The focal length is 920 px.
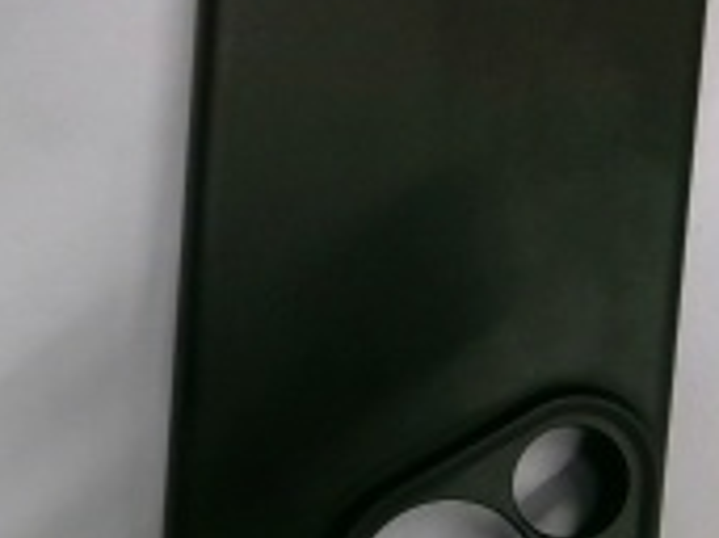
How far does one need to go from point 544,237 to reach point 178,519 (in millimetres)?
70

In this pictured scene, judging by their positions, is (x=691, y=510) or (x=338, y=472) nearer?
(x=338, y=472)

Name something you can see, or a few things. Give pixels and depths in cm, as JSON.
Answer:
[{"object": "black phone case", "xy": [443, 208], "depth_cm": 13.9}]

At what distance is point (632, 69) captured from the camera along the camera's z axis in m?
0.143

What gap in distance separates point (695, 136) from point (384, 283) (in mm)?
55

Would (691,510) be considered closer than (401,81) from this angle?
No

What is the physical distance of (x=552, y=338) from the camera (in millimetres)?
144

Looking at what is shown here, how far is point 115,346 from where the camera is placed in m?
0.140

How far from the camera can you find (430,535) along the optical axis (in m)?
0.153

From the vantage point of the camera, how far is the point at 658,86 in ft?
0.471

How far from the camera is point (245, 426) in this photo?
0.444 ft

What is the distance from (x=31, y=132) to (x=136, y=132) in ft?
0.052

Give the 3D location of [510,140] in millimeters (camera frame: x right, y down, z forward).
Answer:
(22, -19, 140)

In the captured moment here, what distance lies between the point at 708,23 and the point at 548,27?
0.033 meters

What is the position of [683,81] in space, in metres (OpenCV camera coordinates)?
(0.049, -0.029, 0.145)

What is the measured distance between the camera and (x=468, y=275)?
0.140 m

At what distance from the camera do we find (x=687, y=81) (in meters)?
0.145
